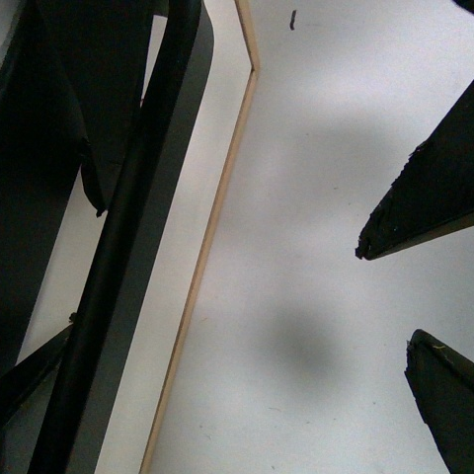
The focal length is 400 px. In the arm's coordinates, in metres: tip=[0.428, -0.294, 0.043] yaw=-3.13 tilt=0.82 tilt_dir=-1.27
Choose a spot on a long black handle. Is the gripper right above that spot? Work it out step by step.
Long black handle: at (129, 248)
Where the gripper would land: (284, 336)
Gap right in the image ≈ -0.011 m
Gap up in the image ≈ 0.011 m
Image right, in the arm's axes = (cos(yaw), sin(yaw)) = (cos(-3.13), sin(-3.13)) = (-1.000, -0.012)
Image up, in the arm's axes = (-sin(yaw), cos(yaw)) = (0.012, -1.000)
Move = gap right · image right + gap up · image up = -0.011 · (-1.000, -0.012) + 0.011 · (0.012, -1.000) = (0.011, -0.011) m
Target = tip + move = (0.428, -0.294) + (0.011, -0.011) = (0.439, -0.305) m
Length of the move = √(0.011² + (-0.011)²) = 0.016 m
Lined up (within 0.02 m)? 0.016 < 0.02, so yes
